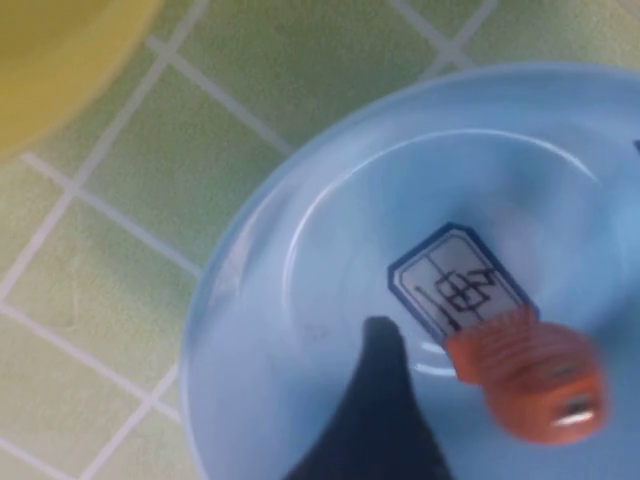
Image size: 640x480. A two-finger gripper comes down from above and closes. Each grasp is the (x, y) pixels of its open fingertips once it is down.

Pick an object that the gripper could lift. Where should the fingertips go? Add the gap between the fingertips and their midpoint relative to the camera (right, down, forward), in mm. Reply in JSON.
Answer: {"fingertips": [[453, 442], [594, 261]], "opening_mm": 60, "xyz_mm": [53, 28, 155]}

